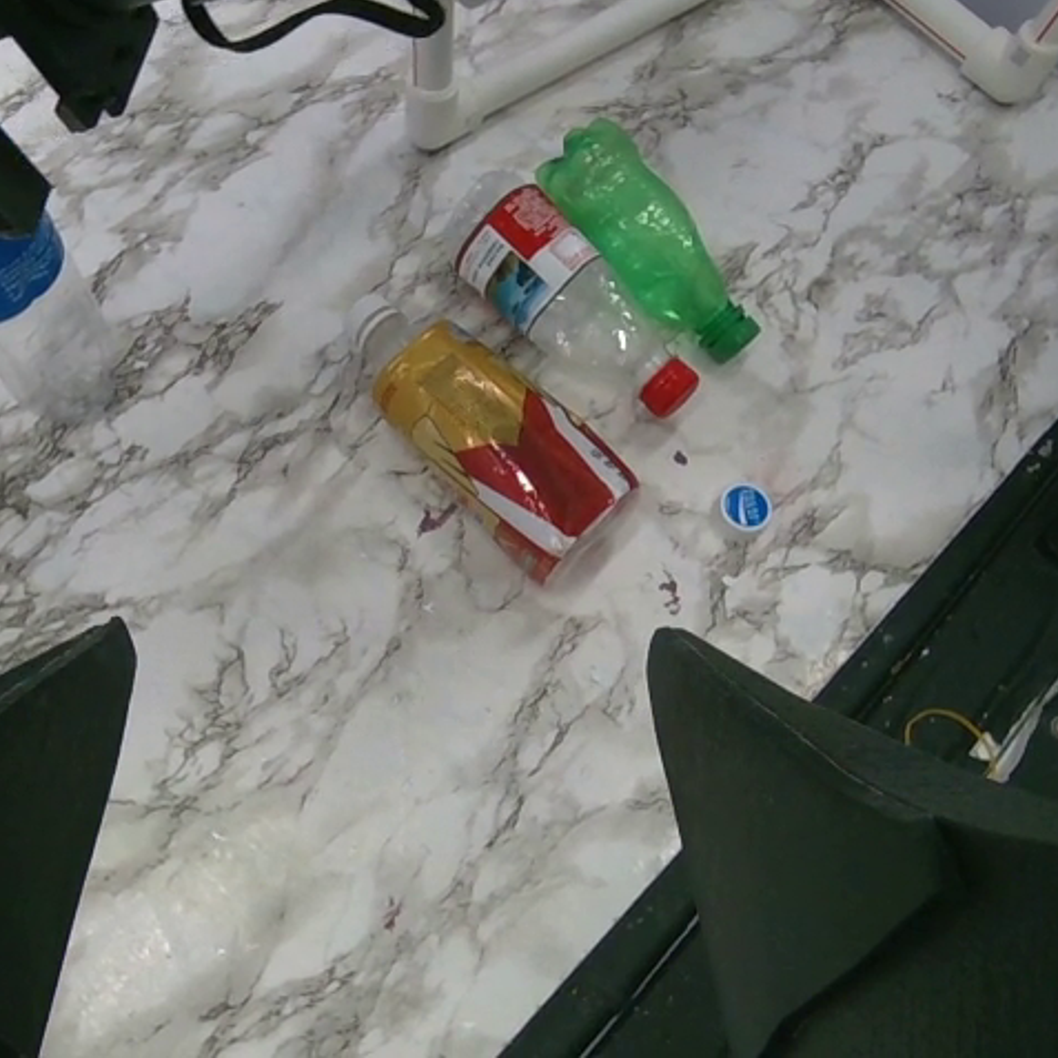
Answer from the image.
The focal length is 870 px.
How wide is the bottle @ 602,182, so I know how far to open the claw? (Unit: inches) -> 2.0
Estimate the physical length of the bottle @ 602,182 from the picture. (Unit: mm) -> 162
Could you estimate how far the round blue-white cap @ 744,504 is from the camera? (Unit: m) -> 0.487
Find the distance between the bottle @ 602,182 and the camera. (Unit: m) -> 0.504
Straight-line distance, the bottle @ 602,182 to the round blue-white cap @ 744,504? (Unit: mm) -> 204
